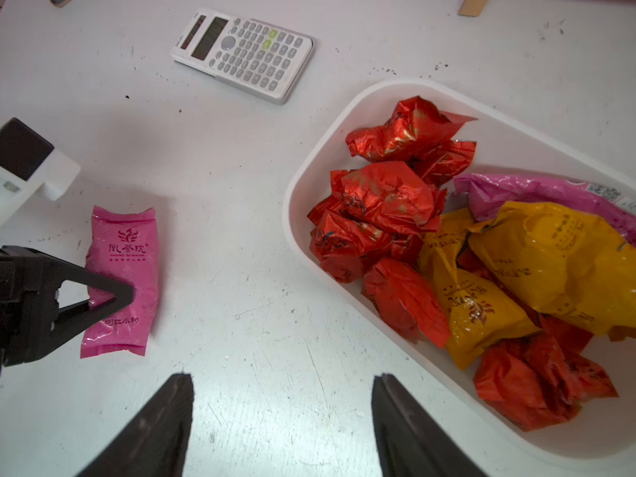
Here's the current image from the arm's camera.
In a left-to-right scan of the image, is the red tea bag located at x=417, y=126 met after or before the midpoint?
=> After.
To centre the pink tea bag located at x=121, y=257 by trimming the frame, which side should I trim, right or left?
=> Right.
